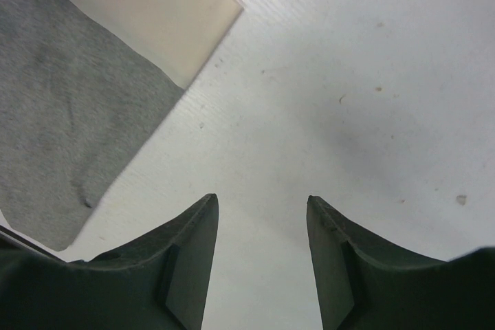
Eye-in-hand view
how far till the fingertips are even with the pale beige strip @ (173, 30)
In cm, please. Roughly 14 cm.
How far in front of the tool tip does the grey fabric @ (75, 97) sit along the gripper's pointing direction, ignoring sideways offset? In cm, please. 12 cm or so.
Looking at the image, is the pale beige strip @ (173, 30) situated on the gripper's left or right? Left, judging by the image.
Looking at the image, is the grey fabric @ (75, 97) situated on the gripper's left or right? Left, I think.
